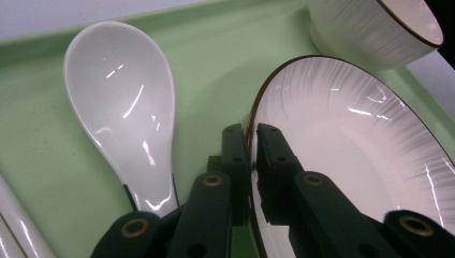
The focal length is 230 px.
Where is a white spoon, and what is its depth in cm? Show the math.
Position in the image: (122, 101)
Endpoints: (91, 26), (174, 193)
Apparent span = √((174 − 91)² + (193 − 26)²) = 186 px
Real span ≈ 7.8 cm
Depth = focal length × real span ÷ apparent span = 230 × 7.8 ÷ 186 = 9.6 cm
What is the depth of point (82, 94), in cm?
9.2
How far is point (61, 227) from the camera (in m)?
0.082
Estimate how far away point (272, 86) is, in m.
0.117
